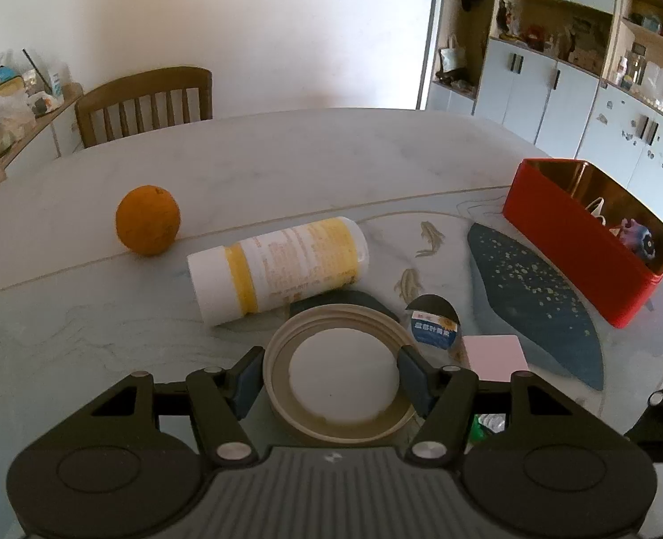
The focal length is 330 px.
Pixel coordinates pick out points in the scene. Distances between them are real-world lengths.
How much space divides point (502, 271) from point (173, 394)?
10.01 inches

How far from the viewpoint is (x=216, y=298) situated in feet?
0.563

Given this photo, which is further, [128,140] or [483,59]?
[483,59]

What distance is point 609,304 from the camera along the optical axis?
0.695ft

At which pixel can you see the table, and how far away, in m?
(291, 164), 0.357 m

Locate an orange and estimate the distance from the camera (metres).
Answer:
[148,220], 0.213 metres

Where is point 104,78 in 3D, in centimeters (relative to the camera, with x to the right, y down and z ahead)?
(-72.3, -60.9, 74.6)

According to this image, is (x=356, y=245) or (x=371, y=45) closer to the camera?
(x=356, y=245)

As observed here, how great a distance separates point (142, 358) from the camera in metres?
0.173

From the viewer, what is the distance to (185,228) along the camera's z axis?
26.4 cm

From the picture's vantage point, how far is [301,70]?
1.014 metres

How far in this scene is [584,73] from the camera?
1308 millimetres

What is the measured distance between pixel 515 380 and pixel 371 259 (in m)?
0.171

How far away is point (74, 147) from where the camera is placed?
0.701m

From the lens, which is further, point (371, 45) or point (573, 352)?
point (371, 45)

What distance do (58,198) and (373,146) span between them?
0.409m

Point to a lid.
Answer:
(340, 377)

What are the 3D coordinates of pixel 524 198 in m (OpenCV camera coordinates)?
(0.190, -0.070, 0.284)

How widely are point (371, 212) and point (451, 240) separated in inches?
2.98

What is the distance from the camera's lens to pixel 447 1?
2.097m

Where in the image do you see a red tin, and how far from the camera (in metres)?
(589, 239), 0.223 metres

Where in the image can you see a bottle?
(278,268)
